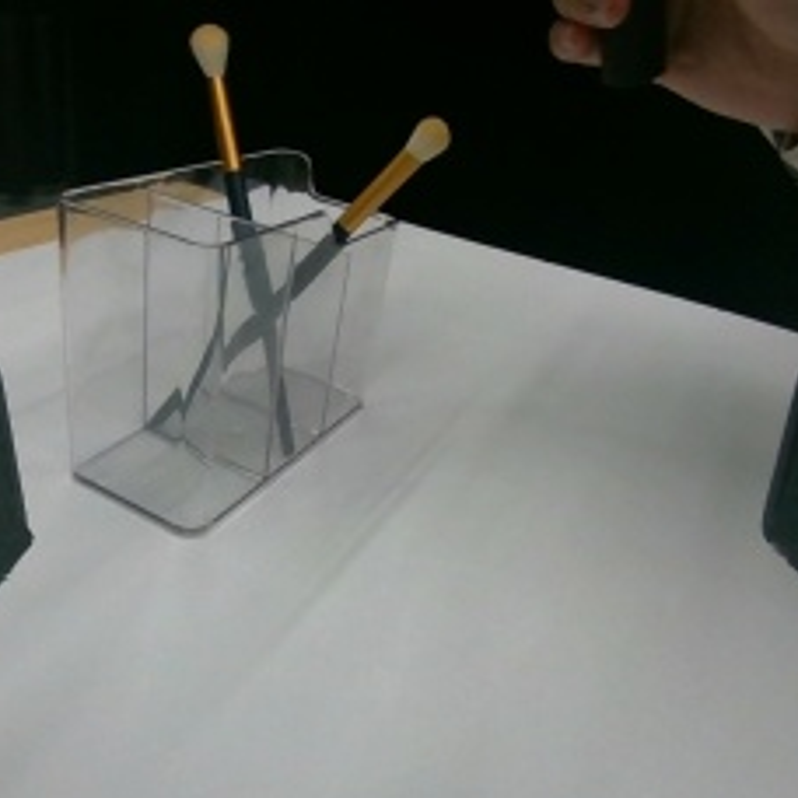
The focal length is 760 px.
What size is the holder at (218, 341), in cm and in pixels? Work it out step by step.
Physical size: about 12.6 cm
Edges: (222, 168), (241, 497)
Apparent size = sqrt((241 - 222)^2 + (497 - 168)^2) = 330 px
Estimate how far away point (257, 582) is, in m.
0.24
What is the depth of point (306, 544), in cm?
26.0
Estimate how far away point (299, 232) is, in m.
0.24
